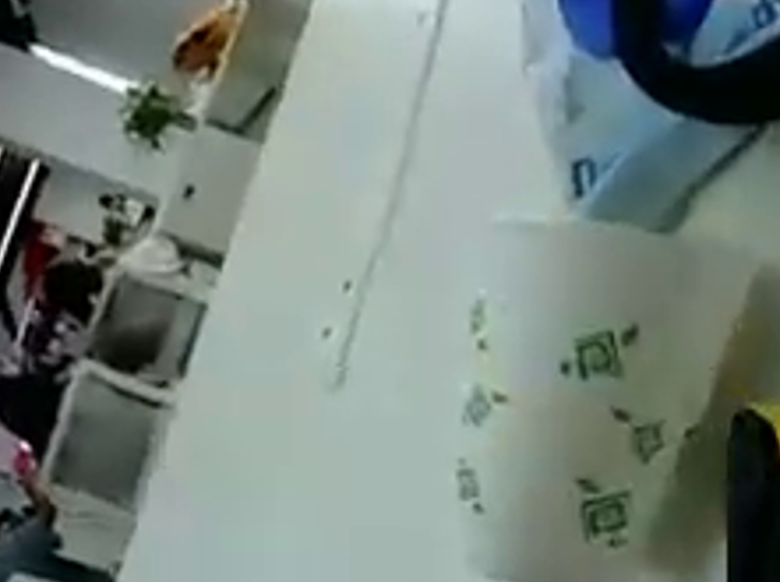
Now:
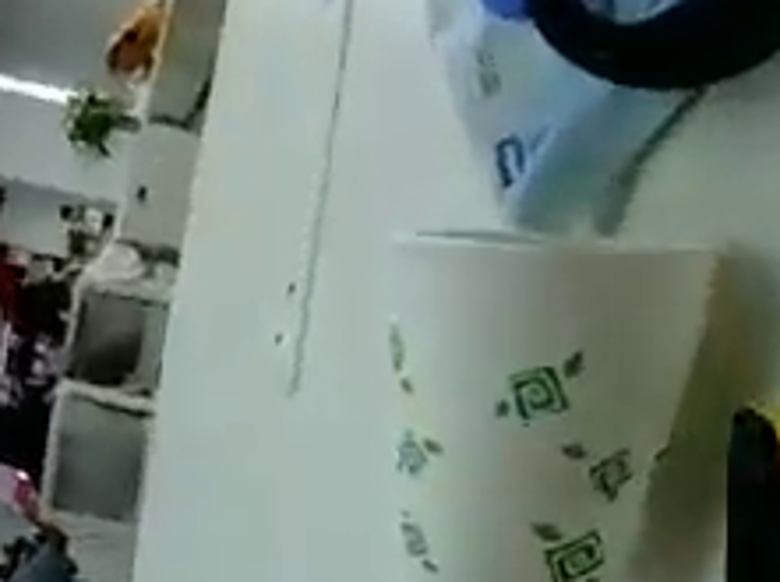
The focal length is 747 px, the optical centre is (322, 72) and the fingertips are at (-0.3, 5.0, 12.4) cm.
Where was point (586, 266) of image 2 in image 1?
[654, 252]
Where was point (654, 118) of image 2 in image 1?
[716, 150]
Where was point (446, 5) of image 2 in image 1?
[540, 39]
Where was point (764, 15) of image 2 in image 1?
out of view
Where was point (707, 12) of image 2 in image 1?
[770, 64]
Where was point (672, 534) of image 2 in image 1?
[691, 508]
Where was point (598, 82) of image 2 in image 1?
[670, 116]
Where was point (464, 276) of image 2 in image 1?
[548, 250]
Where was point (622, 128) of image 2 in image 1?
[687, 157]
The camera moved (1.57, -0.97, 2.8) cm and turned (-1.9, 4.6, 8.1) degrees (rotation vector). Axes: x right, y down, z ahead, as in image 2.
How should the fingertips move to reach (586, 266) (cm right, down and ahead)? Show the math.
Match in image 1: (654, 252)
Lens distortion: large, but it has little effect on this depth
With the camera's turn undone = (654, 252) rotated by (1.9, -4.6, -8.1) degrees = (602, 178)
Parallax in y = 178 - 266 = -88 px
Pixels from centre = 178 - 72 = 106 px
Depth = (focal length * move down - pixels from centre * move ahead) / parallax = (747 * (-0.97) - 106 * 2.8) / (-88) = (-724.59 - 296.8) / (-88) = -1021.39 / (-88) = 11.6 cm
Right of the camera: about 4.4 cm
Down from the camera: about 3.2 cm
Offset = (right, down, depth) - fingertips = (4.4, 3.2, 11.6) - (-0.3, 5.0, 12.4) = (4.7, -1.8, -0.8) cm
Between the fingers? no
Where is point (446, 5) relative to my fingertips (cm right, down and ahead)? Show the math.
Match in image 1: (540, 39)
Lens distortion: too large to triangulate
Estimated depth: about 28.2 cm
Right of the camera = (x - centre x) * depth / focal length = (446 - 322) * 28.2 / 747 = 4.7 cm
Down from the camera = (y - centre y) * depth / focal length = (5 - 72) * 28.2 / 747 = -2.5 cm
Offset = (right, down, depth) - fingertips = (4.7, -2.5, 28.2) - (-0.3, 5.0, 12.4) = (5.0, -7.5, 15.8) cm
Between the fingers? no
